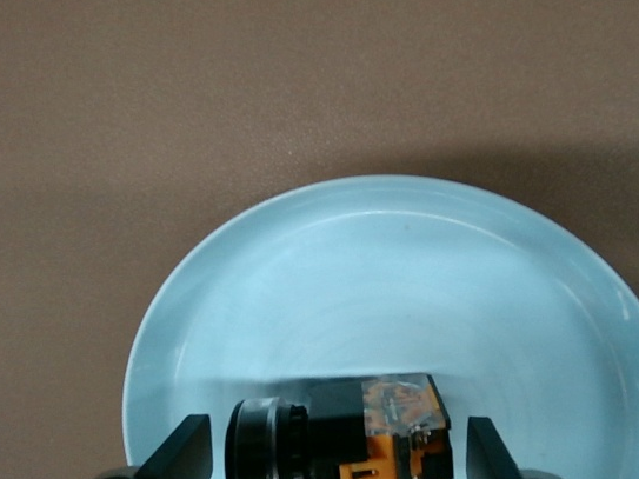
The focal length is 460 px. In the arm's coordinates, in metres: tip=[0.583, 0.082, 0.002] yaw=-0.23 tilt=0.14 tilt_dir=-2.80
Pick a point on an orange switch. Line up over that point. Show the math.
Orange switch: pixel (351, 456)
Going straight down, the gripper lands at: (338, 443)
Offset right in the picture: about 0.009 m
Offset up in the picture: about 0.013 m (measured parallel to the ground, though from here the point appears below the landing spot)
Picture right, in the arm's axes = (cos(yaw), sin(yaw)) = (cos(-0.23), sin(-0.23)) = (0.974, -0.228)
Picture up, in the arm's axes = (-sin(yaw), cos(yaw)) = (0.228, 0.974)
Move = offset right * picture right + offset up * picture up = 0.009 * (0.974, -0.228) + 0.013 * (0.228, 0.974) = (0.012, 0.011) m
Target = tip + move = (0.583, 0.082) + (0.012, 0.011) = (0.595, 0.093) m
Distance to move = sqrt(0.012^2 + 0.011^2) = 0.016 m
Already lined up (within 0.02 m)? 0.016 < 0.02, so yes
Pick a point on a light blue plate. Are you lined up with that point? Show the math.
Light blue plate: pixel (457, 278)
Going straight down, the gripper lands at: (338, 443)
Offset right in the picture: about 0.041 m
Offset up in the picture: about 0.061 m
Picture right, in the arm's axes = (cos(yaw), sin(yaw)) = (cos(-0.23), sin(-0.23)) = (0.974, -0.228)
Picture up, in the arm's axes = (-sin(yaw), cos(yaw)) = (0.228, 0.974)
Move = offset right * picture right + offset up * picture up = 0.041 * (0.974, -0.228) + 0.061 * (0.228, 0.974) = (0.054, 0.050) m
Target = tip + move = (0.583, 0.082) + (0.054, 0.050) = (0.637, 0.132) m
Distance to move = sqrt(0.054^2 + 0.050^2) = 0.074 m
Lined up (within 0.02 m)? 0.074 >= 0.02, so no
